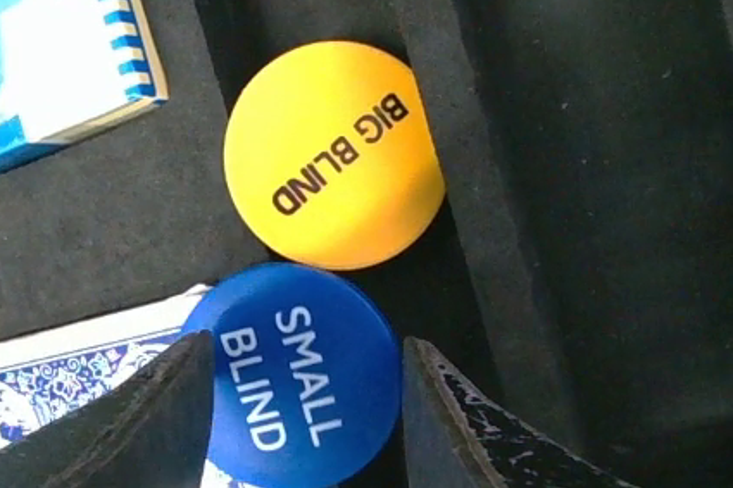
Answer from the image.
Question: What lateral offset do the fingertips have to make up to be aligned with the orange BIG BLIND button @ <332, 169>? (in centimetres) Positive means right.
Answer: 0.5

Question: How far must the jaws travel forward to reach the level of the orange BIG BLIND button @ <332, 169>? (in centimetres)
Answer: 3.2

